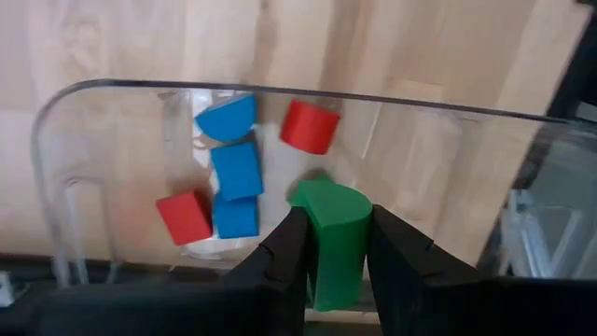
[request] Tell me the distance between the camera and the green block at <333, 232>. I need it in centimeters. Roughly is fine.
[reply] 8
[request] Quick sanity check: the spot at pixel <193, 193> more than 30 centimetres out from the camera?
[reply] no
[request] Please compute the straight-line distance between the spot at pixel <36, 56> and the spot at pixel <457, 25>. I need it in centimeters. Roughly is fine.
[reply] 28
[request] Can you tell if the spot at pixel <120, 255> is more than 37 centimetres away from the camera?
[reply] no
